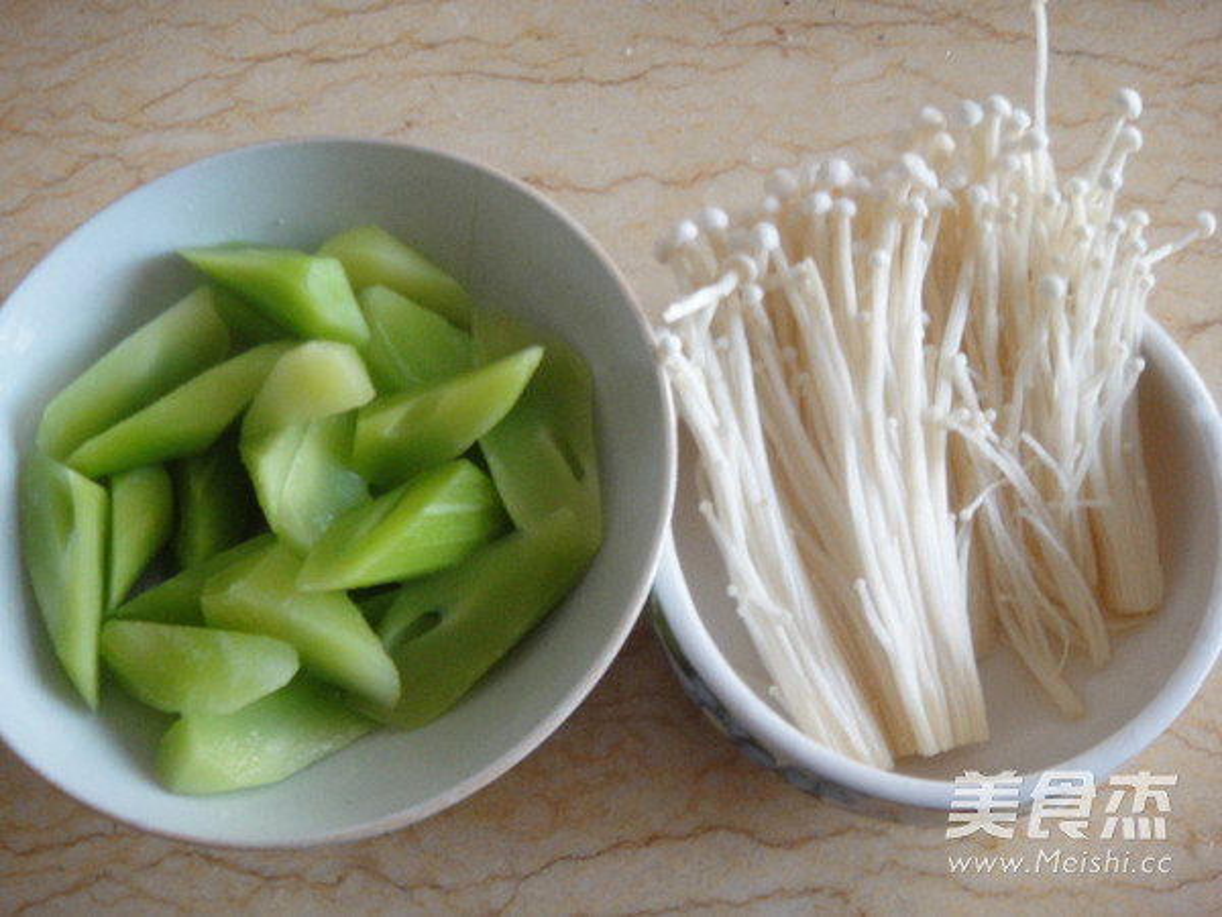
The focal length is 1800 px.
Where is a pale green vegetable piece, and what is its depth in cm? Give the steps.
Position in the image: (66, 561)
Opposite edges: (49, 457), (90, 706)
Apparent size = sqrt((90 - 49)**2 + (706 - 457)**2) = 252 px
Actual size ~ 5.8 cm
Distance = focal length * actual size / apparent size = 1800 * 5.8 / 252 = 41.4 cm
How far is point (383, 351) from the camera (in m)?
0.441
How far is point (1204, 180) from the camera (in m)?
0.541
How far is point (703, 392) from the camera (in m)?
0.441
